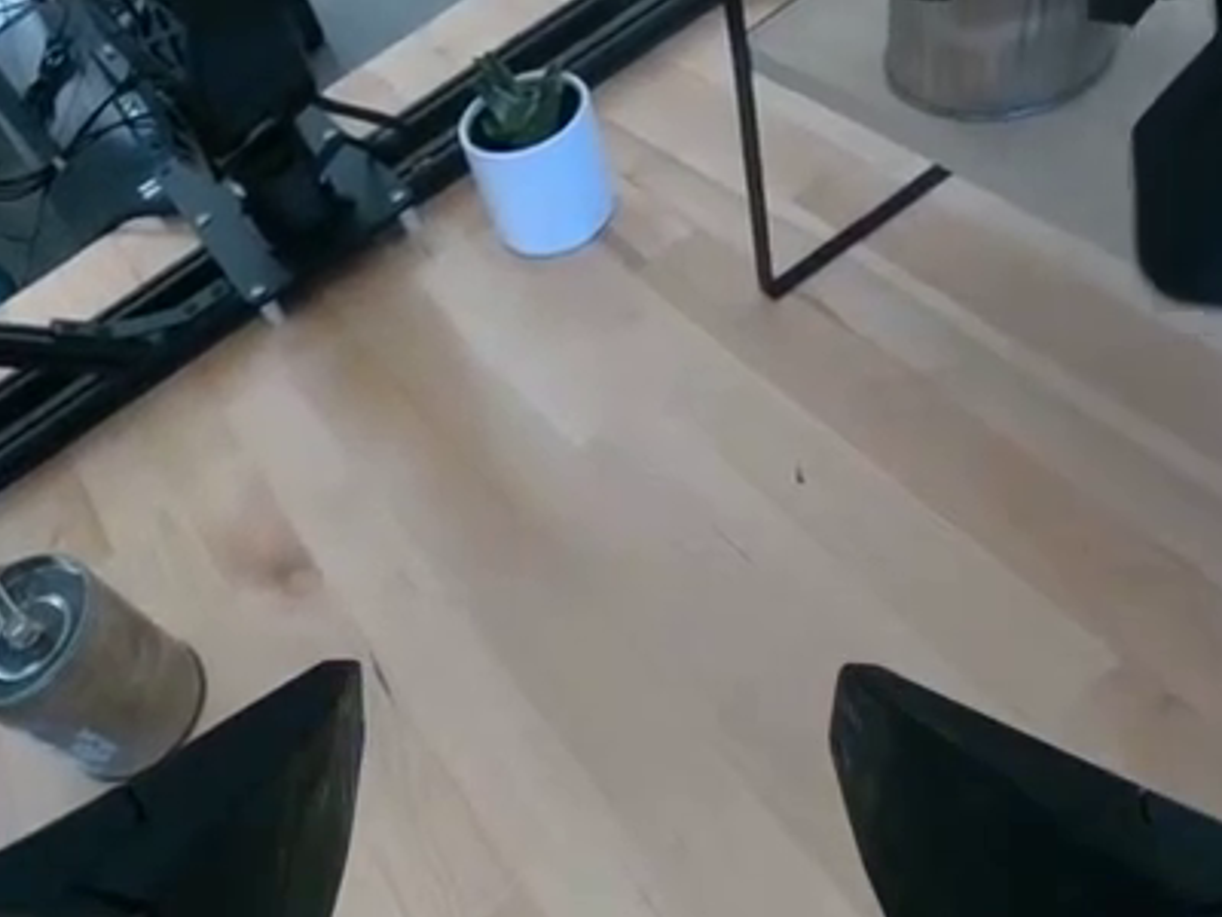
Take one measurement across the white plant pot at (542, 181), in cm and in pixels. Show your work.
True size ≈ 7.2 cm
Edges: (481, 189), (604, 152)
Size in the image = √((604 - 481)² + (189 - 152)²) = 128 px
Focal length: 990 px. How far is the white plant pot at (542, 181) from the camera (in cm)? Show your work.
Distance = focal length · true size / size in the image = 990 · 7.2 / 128 = 55.7 cm
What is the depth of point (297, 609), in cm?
50.3
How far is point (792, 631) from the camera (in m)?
0.418
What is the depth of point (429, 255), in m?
0.624
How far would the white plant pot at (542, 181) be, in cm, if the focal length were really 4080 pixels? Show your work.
Distance = focal length · true size / size in the image = 4080 · 7.2 / 128 = 229.5 cm
